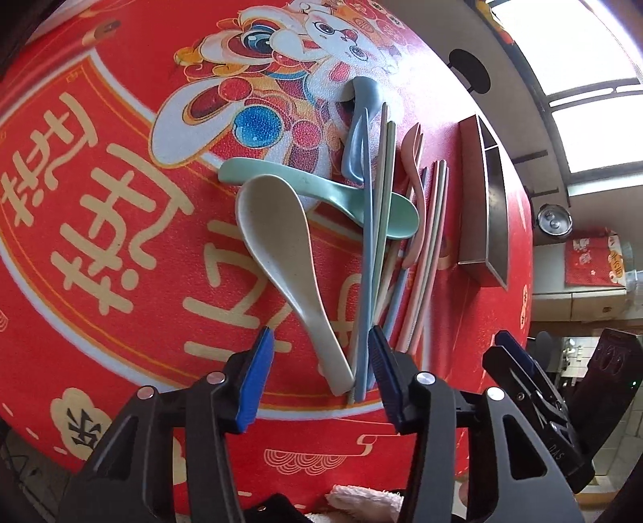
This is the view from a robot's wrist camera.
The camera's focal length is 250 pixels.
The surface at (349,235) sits 18 cm from the camera.
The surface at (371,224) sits 16 cm from the camera.
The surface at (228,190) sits 13 cm from the camera.
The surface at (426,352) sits 22 cm from the camera.
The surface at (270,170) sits 13 cm from the camera.
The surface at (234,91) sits 14 cm from the camera.
